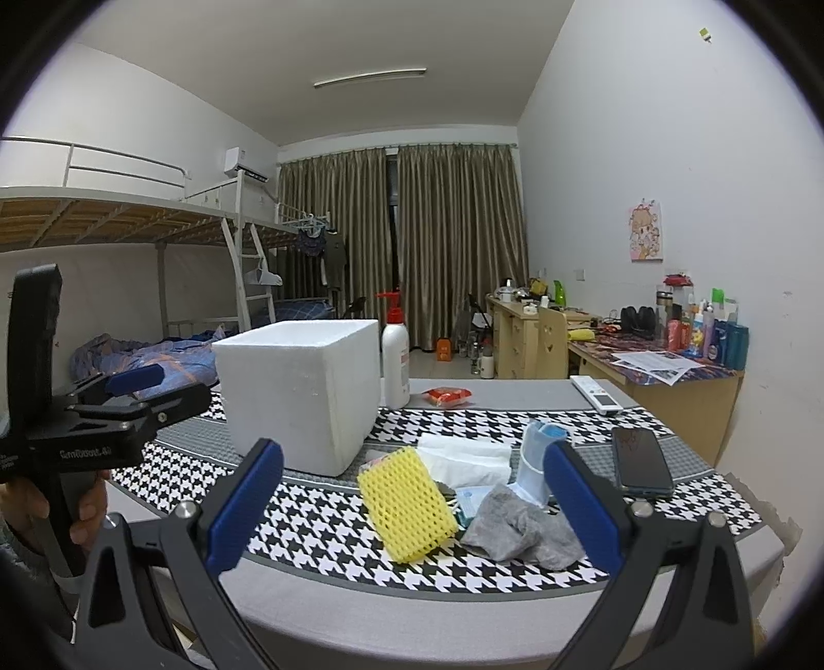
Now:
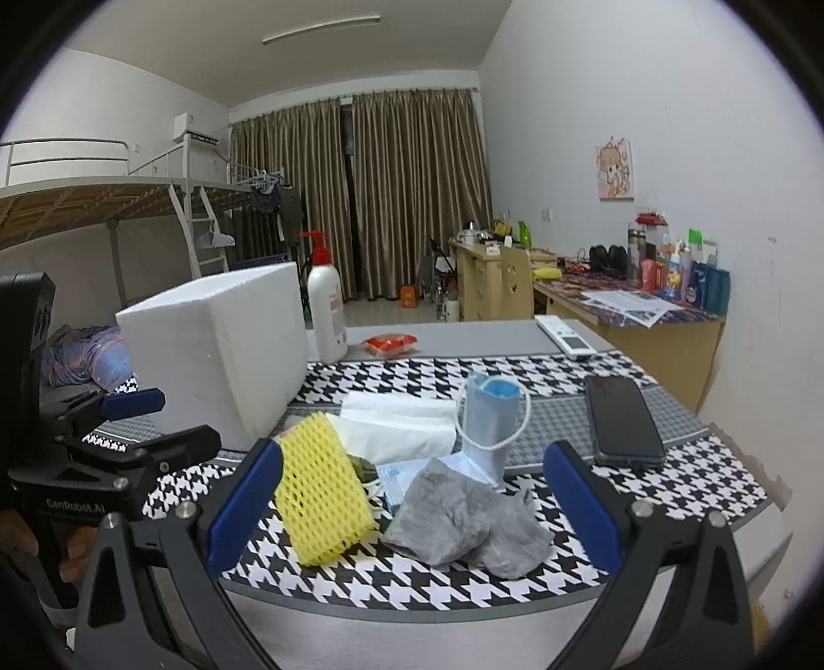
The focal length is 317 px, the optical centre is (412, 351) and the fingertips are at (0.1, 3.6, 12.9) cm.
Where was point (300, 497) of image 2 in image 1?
[393, 510]
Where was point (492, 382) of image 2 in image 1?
[548, 426]
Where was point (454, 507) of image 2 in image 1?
[517, 516]
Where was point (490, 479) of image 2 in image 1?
[538, 502]
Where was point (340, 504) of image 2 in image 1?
[429, 515]
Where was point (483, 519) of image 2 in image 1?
[537, 525]
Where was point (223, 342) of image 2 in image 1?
[330, 384]
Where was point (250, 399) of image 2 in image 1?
[342, 433]
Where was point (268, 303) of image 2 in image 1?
[360, 353]
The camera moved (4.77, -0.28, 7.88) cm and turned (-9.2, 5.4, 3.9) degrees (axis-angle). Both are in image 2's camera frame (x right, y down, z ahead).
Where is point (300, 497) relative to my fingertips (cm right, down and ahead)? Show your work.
Same point in image 1: (393, 510)
Lens distortion: too large to triangulate
Depth by eye ≈ 19.1 cm
Right of the camera ≈ -7.7 cm
Down from the camera ≈ 10.0 cm
From the fingertips = (right, down, depth) - fingertips = (-7.7, 10.0, 19.1) - (0.1, 3.6, 12.9) = (-7.8, 6.4, 6.2) cm
Between the fingers? no
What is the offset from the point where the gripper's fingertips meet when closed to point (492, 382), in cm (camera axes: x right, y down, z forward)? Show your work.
Same point in image 1: (548, 426)
Lens distortion: too large to triangulate
Depth by eye ≈ 21.2 cm
Right of the camera ≈ 5.5 cm
Down from the camera ≈ 2.1 cm
From the fingertips = (right, down, depth) - fingertips = (5.5, 2.1, 21.2) - (0.1, 3.6, 12.9) = (5.4, -1.5, 8.3) cm
Between the fingers? no
